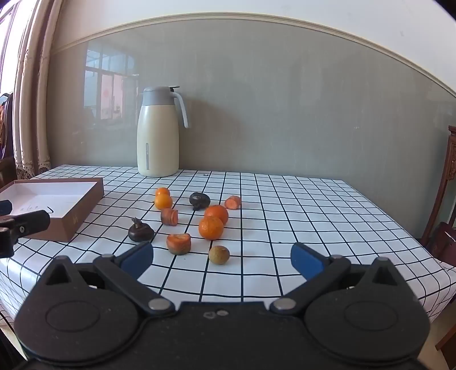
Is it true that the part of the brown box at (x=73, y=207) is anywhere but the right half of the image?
yes
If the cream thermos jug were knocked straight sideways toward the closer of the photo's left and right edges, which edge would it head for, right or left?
left
